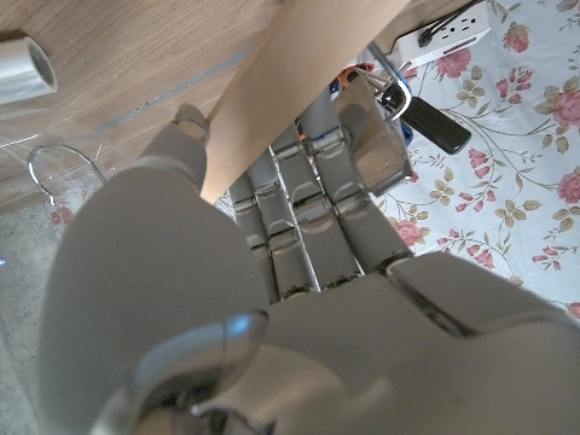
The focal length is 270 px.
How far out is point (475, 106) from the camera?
22.96 inches

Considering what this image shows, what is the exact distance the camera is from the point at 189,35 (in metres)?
0.306

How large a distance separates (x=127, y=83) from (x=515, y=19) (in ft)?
2.237

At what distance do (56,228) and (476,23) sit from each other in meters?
1.357

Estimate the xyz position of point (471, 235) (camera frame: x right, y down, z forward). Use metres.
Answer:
(0.373, 0.035, 0.612)

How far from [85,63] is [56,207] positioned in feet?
2.916

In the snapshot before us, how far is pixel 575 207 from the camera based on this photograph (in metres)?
0.566

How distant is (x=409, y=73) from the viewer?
605 mm

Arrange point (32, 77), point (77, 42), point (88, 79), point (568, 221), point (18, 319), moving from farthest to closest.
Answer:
1. point (18, 319)
2. point (568, 221)
3. point (88, 79)
4. point (77, 42)
5. point (32, 77)

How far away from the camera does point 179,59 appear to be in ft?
1.127

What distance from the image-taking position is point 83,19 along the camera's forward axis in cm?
22.8

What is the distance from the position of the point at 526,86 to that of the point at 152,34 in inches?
25.35

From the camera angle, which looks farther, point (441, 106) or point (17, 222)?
point (17, 222)

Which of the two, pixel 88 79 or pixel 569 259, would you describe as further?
pixel 569 259

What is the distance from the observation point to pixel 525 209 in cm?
58.4

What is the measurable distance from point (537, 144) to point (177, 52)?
64.3 centimetres

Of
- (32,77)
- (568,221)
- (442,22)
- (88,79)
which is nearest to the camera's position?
(32,77)

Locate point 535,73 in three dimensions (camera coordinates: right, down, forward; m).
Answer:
(0.440, -0.240, 0.555)

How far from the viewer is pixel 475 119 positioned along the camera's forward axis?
1.918ft

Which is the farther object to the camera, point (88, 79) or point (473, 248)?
point (473, 248)

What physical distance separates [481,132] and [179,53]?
1.875 feet

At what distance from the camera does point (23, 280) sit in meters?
0.875

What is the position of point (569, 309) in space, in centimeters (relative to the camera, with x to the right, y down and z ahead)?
(54.4, 16.9, 60.0)
